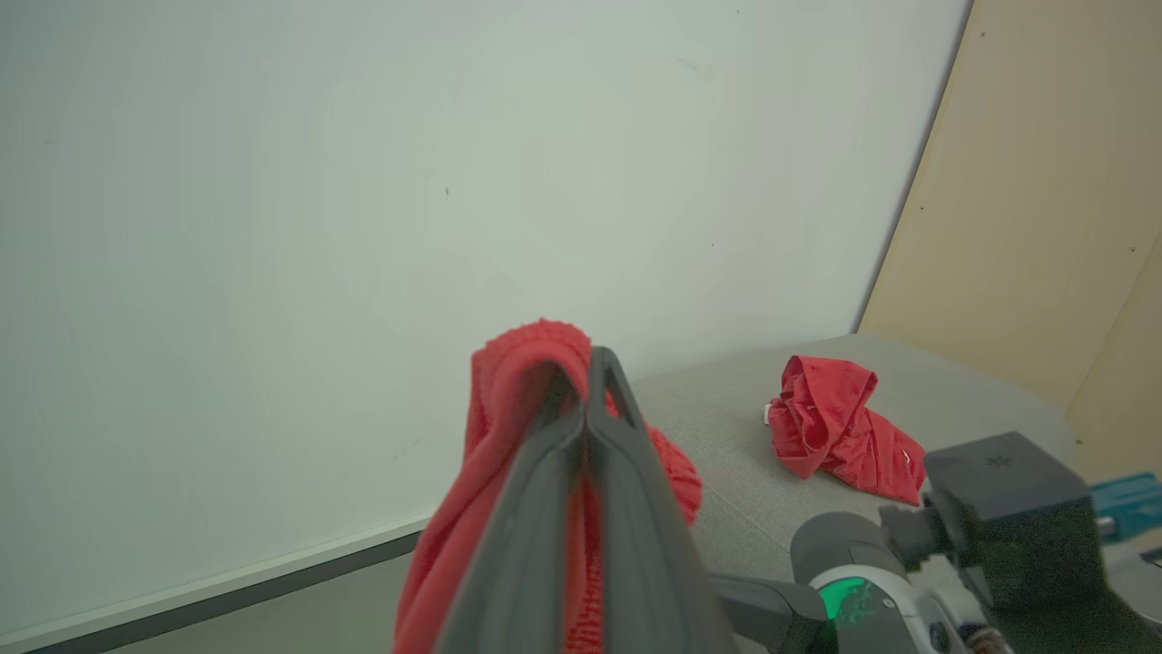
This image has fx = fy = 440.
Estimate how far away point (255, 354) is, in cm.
51.9
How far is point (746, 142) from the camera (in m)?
0.850
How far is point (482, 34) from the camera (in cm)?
52.8
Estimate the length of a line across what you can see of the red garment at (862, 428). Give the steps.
Physical size ≈ 18.6 cm
Edges: (771, 407), (913, 440)
Size in the image = sqrt((913 - 771)^2 + (440 - 407)^2) = 146 px
